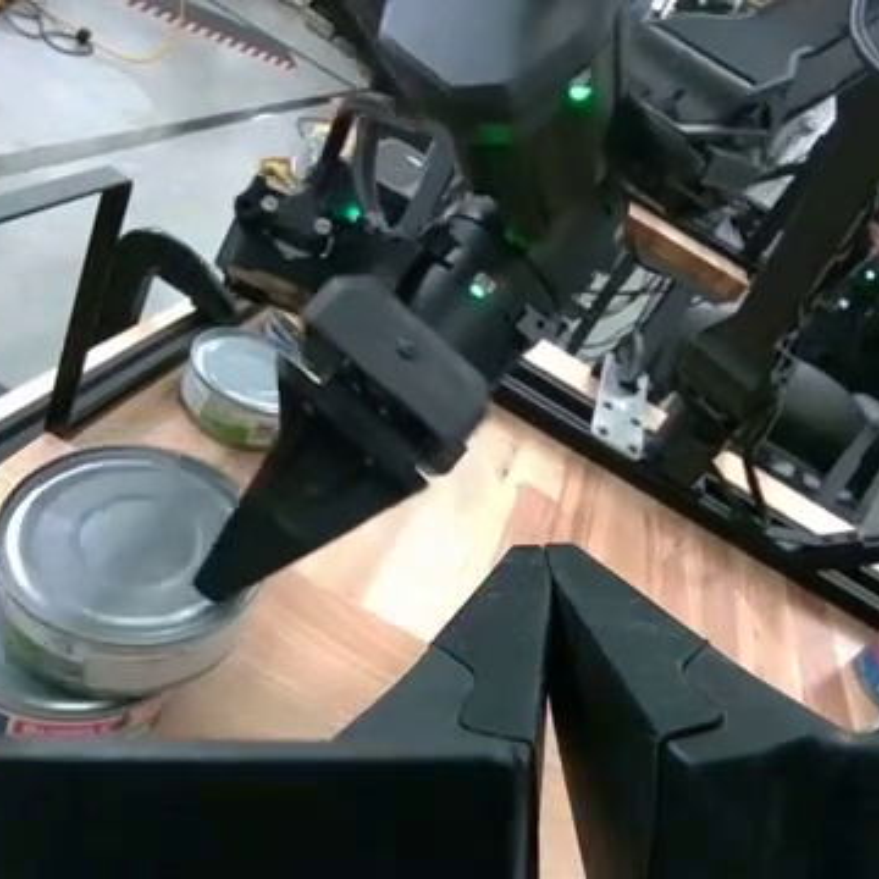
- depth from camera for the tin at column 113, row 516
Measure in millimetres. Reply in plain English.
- The camera is separated from the tin at column 113, row 516 by 261mm.
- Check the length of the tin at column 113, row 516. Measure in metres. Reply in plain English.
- The object referred to as the tin at column 113, row 516 is roughly 0.087m long.
